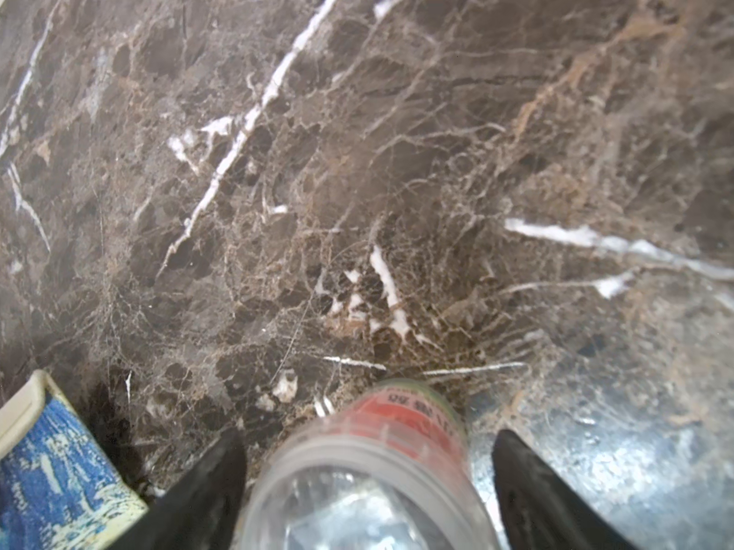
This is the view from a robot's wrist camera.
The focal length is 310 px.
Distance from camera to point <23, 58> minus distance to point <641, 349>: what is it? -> approximately 9.9 cm
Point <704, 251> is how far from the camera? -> approximately 10.3 cm
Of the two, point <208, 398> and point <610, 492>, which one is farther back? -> point <208, 398>
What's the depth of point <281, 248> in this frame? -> approximately 15.2 cm
